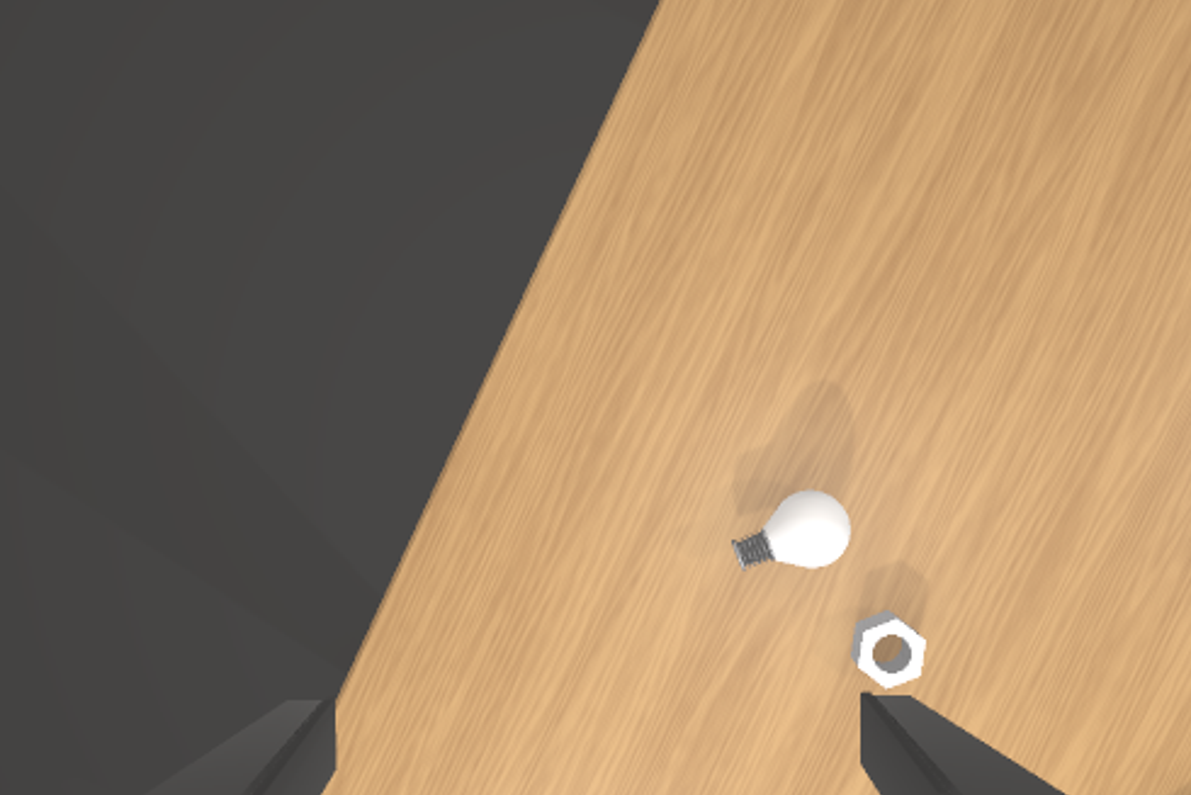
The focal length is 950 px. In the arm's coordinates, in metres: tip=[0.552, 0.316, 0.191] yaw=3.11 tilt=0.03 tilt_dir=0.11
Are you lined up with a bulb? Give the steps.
Bulb: pixel (798, 533)
Spot straight below the gripper: (612, 464)
Error right in the image: about 0.074 m
Error up in the image: about -0.025 m
Image right, in the arm's axes = (cos(yaw), sin(yaw)) = (cos(3.11), sin(3.11)) = (-1.000, 0.032)
Image up, in the arm's axes = (-sin(yaw), cos(yaw)) = (-0.032, -1.000)
Move = error right * image right + error up * image up = 0.074 * (-1.000, 0.032) + (-0.025) * (-0.032, -1.000) = (-0.073, 0.027) m
Goal = tip + move = (0.552, 0.316) + (-0.073, 0.027) = (0.479, 0.343) m
Length of the move = sqrt((-0.073)^2 + 0.027^2) = 0.078 m
Lined up (within 0.02 m)? 0.078 >= 0.02, so no
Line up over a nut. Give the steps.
Nut: pixel (900, 662)
Spot straight below the gripper: (612, 464)
Error right in the image: about 0.121 m
Error up in the image: about -0.083 m
Image right, in the arm's axes = (cos(yaw), sin(yaw)) = (cos(3.11), sin(3.11)) = (-1.000, 0.032)
Image up, in the arm's axes = (-sin(yaw), cos(yaw)) = (-0.032, -1.000)
Move = error right * image right + error up * image up = 0.121 * (-1.000, 0.032) + (-0.083) * (-0.032, -1.000) = (-0.118, 0.087) m
Goal = tip + move = (0.552, 0.316) + (-0.118, 0.087) = (0.434, 0.403) m
Length of the move = sqrt((-0.118)^2 + 0.087^2) = 0.147 m
Lined up before moving (within 0.02 m)? 0.147 >= 0.02, so no
